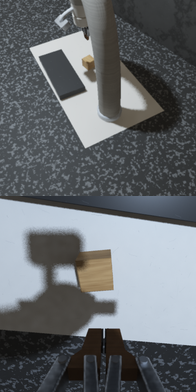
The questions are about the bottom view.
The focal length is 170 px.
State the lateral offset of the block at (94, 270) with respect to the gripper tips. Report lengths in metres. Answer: Left 0.013 metres.
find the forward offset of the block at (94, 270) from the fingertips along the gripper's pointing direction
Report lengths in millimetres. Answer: 91 millimetres.
